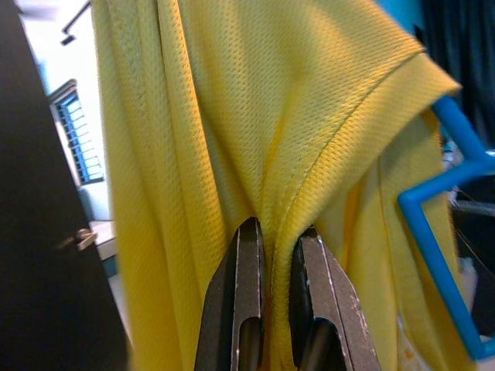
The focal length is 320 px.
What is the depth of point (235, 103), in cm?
10.2
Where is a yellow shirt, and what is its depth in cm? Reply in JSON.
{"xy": [233, 139], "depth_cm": 10.3}
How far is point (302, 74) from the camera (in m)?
0.10
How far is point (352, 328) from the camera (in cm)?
6.6
